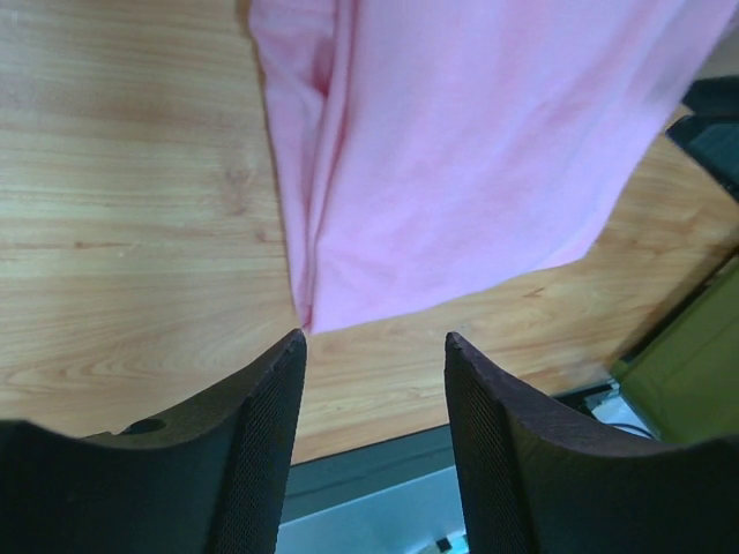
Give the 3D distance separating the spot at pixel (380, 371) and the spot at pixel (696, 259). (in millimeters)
409
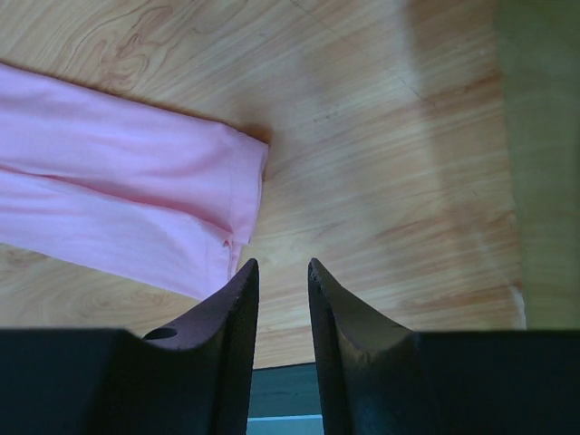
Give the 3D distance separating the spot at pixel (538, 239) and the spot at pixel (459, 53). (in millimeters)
158
